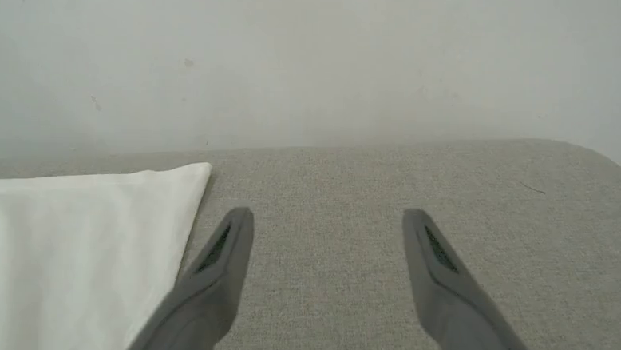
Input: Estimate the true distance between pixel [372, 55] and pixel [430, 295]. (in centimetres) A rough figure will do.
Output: 40 cm.
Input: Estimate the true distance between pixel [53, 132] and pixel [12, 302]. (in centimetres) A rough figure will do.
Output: 34 cm.
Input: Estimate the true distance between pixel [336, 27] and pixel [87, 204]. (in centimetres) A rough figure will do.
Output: 29 cm.
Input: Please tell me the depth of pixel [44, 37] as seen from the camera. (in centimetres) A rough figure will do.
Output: 43 cm.
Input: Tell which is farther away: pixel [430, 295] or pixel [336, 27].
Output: Pixel [336, 27].
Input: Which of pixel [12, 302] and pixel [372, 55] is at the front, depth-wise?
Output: Pixel [12, 302].
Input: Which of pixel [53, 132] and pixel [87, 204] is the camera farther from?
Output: Pixel [53, 132].
